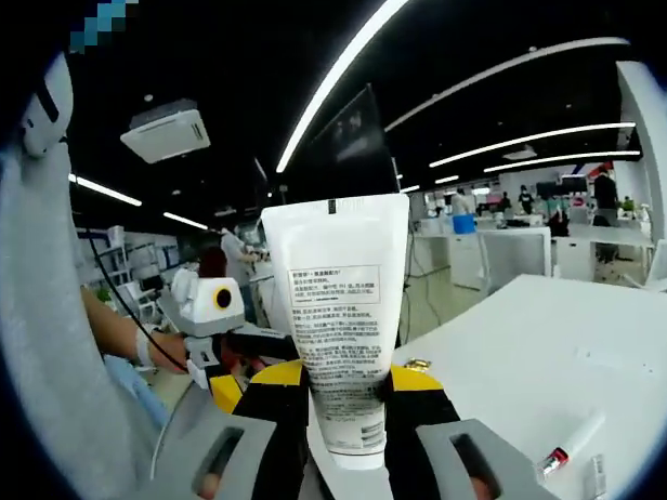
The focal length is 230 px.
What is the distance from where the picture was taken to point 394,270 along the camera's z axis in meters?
0.084

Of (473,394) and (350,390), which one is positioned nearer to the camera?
(350,390)

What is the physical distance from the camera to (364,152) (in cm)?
65.2

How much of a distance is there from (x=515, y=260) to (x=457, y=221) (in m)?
2.051

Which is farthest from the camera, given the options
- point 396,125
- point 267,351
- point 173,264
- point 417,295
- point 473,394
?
point 173,264

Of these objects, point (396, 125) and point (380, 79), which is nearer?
point (380, 79)

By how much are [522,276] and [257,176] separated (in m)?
1.597

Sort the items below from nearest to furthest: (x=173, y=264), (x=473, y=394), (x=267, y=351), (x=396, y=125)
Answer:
1. (x=267, y=351)
2. (x=473, y=394)
3. (x=396, y=125)
4. (x=173, y=264)

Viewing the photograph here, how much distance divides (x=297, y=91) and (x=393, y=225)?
113.17 inches

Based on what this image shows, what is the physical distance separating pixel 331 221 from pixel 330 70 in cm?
228.0

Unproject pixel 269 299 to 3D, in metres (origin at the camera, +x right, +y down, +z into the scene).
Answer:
(-0.513, 0.386, 1.743)

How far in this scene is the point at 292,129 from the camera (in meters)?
3.029

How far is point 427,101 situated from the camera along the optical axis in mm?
2519

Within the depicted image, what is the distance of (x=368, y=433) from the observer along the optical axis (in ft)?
0.318

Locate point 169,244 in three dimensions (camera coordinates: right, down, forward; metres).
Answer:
(-4.045, -0.197, 4.601)

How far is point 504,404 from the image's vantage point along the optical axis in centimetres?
26.3

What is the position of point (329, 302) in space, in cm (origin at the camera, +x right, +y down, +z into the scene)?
(-0.2, 2.0, 8.7)

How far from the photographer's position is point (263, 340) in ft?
0.797

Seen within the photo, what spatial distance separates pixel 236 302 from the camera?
245mm

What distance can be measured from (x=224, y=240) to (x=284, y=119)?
1891 millimetres

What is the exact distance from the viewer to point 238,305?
247 millimetres

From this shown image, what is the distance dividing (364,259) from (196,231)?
586.1 centimetres

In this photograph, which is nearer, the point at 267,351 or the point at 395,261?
the point at 395,261
